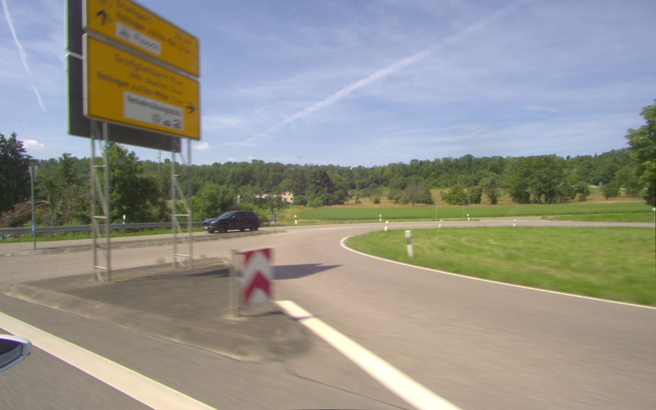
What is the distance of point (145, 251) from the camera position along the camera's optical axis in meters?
13.4

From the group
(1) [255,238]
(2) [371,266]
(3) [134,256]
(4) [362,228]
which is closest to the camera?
(2) [371,266]

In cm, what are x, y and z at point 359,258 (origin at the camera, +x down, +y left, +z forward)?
(166, -114, 1215)

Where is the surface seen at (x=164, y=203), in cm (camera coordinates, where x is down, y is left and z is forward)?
(-79, 1809, 3711)

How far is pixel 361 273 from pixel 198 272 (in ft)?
13.5

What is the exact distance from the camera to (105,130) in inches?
272

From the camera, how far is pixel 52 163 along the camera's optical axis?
50422mm

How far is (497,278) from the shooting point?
27.0ft

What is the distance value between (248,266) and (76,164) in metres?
55.4

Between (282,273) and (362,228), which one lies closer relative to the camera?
(282,273)

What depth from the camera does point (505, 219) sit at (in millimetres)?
55068

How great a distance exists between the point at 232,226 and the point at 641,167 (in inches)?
1224

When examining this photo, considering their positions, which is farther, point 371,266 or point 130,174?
point 130,174

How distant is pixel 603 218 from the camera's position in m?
50.3

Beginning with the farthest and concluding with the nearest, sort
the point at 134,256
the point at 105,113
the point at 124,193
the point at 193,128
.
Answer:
the point at 124,193, the point at 134,256, the point at 193,128, the point at 105,113

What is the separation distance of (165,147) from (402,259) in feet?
26.3

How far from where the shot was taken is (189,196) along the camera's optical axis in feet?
157

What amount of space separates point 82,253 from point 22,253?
7.47 feet

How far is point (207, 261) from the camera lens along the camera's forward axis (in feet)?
32.9

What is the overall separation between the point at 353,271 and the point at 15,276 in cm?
842

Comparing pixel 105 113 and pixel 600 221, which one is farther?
pixel 600 221

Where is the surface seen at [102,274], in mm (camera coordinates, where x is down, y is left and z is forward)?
(1369, 5111, 7585)

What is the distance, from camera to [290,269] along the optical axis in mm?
9624
